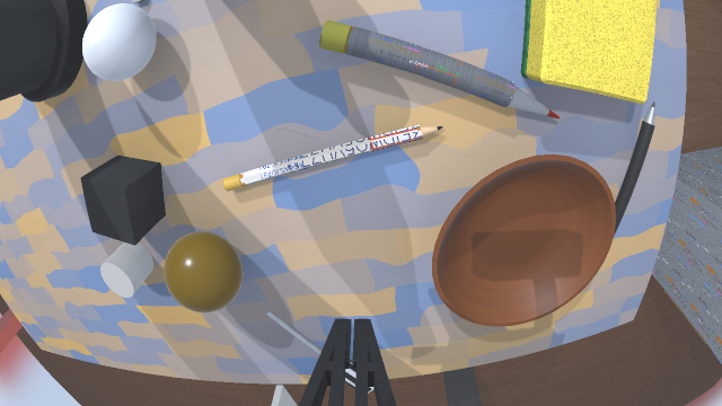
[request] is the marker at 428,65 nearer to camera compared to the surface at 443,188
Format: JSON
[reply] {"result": true}
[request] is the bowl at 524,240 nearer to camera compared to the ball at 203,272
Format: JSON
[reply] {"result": false}
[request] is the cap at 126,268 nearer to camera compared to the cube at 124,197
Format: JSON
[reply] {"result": false}
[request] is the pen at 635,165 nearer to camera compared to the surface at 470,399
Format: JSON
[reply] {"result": true}
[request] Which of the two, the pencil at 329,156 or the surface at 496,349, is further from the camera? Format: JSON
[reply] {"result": "surface at 496,349"}
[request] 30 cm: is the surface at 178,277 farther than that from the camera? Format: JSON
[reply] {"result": false}
